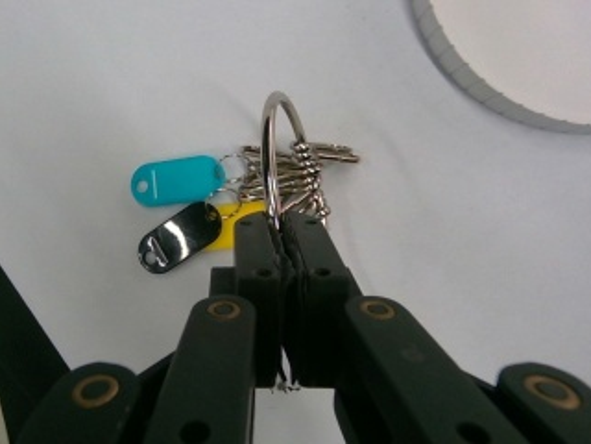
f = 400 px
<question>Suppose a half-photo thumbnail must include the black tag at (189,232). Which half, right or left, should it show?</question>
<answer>Left.</answer>
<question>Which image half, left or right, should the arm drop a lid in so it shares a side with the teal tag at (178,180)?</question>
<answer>Left.</answer>
